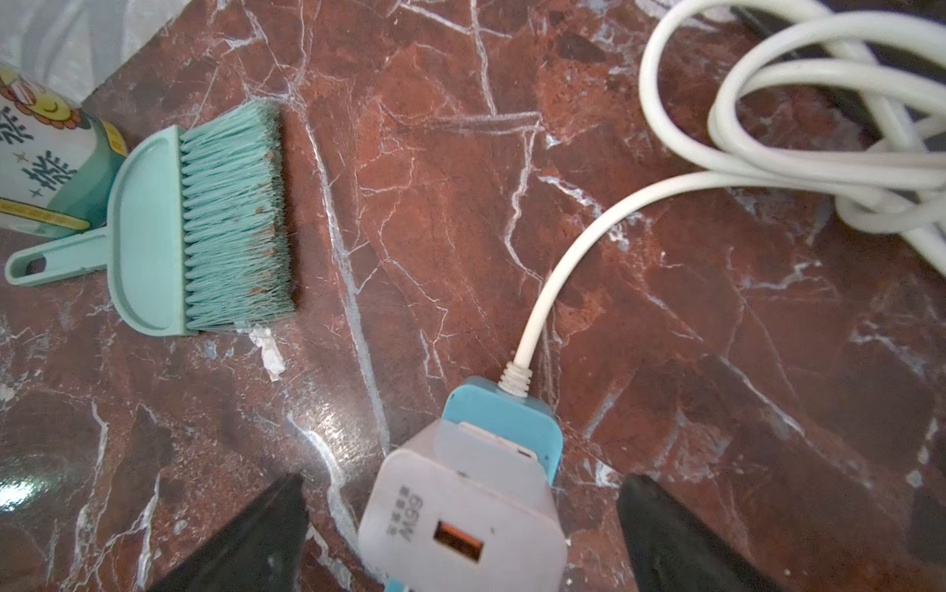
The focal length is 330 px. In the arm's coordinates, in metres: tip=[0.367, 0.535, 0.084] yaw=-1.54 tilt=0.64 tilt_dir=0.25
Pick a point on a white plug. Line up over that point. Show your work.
White plug: at (461, 527)
Spot straight below the gripper: (464, 488)
Gap right in the image ≈ 0.002 m
Gap up in the image ≈ -0.005 m
Image right, in the arm's axes = (cos(yaw), sin(yaw)) = (cos(-1.54), sin(-1.54)) = (0.031, -1.000)
Image up, in the arm's axes = (-sin(yaw), cos(yaw)) = (1.000, 0.031)
Move = gap right × image right + gap up × image up = 0.002 × (0.031, -1.000) + (-0.005) × (1.000, 0.031) = (-0.005, -0.002) m
Goal = tip + move = (0.367, 0.535) + (-0.005, -0.002) = (0.362, 0.533) m
Length of the move = √((-0.005)² + (-0.002)²) = 0.005 m
Already lined up (within 0.02 m)? 0.005 < 0.02, so yes
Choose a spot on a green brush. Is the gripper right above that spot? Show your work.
Green brush: at (192, 249)
Spot straight below the gripper: (464, 488)
Gap right in the image ≈ -0.167 m
Gap up in the image ≈ 0.090 m
Image right, in the arm's axes = (cos(yaw), sin(yaw)) = (cos(-1.54), sin(-1.54)) = (0.031, -1.000)
Image up, in the arm's axes = (-sin(yaw), cos(yaw)) = (1.000, 0.031)
Move = gap right × image right + gap up × image up = -0.167 × (0.031, -1.000) + 0.090 × (1.000, 0.031) = (0.085, 0.170) m
Goal = tip + move = (0.367, 0.535) + (0.085, 0.170) = (0.452, 0.705) m
Length of the move = √(0.085² + 0.170²) = 0.190 m
Lined up (within 0.02 m)? 0.190 ≥ 0.02, so no
